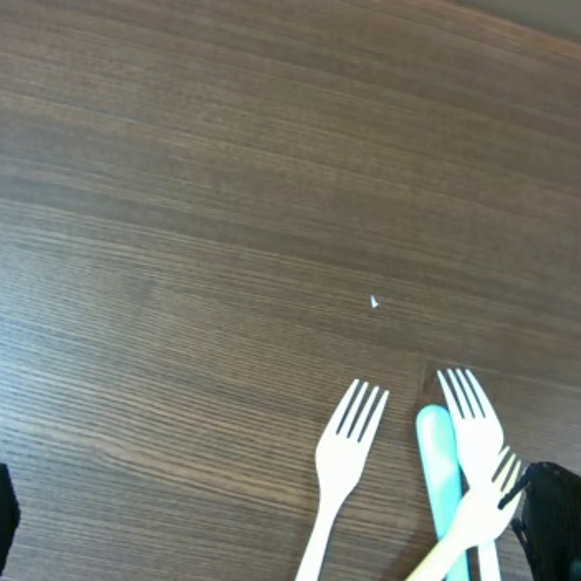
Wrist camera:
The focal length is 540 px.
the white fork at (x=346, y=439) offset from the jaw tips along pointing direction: 15.6 cm
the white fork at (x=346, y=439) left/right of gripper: right
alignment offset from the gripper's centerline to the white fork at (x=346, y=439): 4.1 cm right; 12.3 cm down
